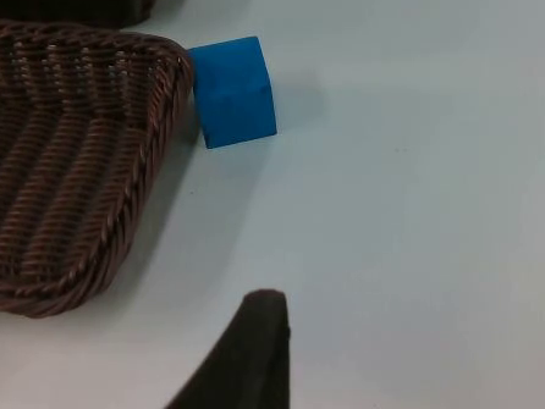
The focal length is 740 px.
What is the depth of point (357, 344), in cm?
40.7
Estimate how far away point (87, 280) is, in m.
0.371
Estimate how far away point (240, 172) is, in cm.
48.7
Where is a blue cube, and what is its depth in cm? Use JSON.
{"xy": [234, 100], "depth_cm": 47.2}
